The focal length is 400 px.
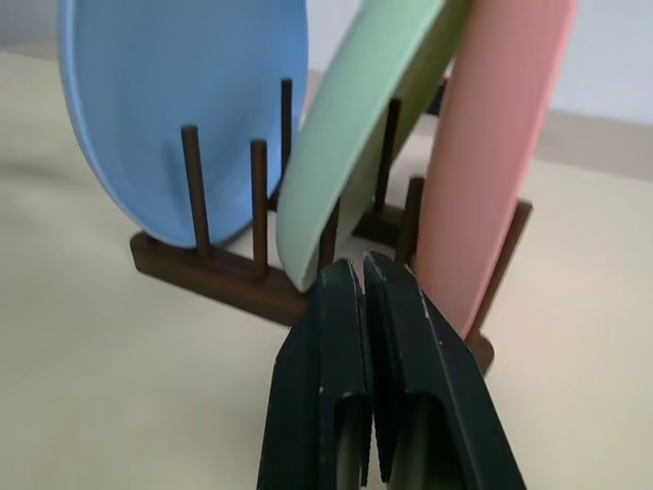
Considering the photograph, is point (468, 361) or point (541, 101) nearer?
point (468, 361)

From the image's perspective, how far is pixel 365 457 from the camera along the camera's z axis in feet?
0.21

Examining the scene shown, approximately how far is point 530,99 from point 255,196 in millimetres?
132

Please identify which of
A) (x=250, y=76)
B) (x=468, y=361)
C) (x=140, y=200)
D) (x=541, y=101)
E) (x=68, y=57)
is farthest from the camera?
(x=250, y=76)

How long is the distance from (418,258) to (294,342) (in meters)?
0.09

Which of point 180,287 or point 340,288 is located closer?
point 340,288

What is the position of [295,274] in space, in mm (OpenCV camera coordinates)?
(-11, 12, 177)

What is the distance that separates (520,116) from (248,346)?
15.8cm

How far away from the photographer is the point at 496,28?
0.330 feet

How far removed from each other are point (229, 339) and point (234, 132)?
139 mm

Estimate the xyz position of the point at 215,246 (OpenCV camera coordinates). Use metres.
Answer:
(-0.070, 0.000, 0.267)

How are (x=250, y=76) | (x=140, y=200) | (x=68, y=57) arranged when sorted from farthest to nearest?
(x=250, y=76) > (x=140, y=200) > (x=68, y=57)

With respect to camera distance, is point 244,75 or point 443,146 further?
point 244,75

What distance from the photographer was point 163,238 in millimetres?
210

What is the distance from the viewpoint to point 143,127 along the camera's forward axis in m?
0.20

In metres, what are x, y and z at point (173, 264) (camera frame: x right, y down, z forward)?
(-0.084, 0.011, 0.230)

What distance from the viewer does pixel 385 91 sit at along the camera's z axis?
109 mm

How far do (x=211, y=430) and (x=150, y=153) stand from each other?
0.14m

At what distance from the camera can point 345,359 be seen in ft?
0.20

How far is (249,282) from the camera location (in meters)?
0.22

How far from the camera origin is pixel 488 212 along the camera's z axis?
4.46 inches

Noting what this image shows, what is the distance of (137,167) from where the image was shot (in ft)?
0.64

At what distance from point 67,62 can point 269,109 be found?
0.16 m
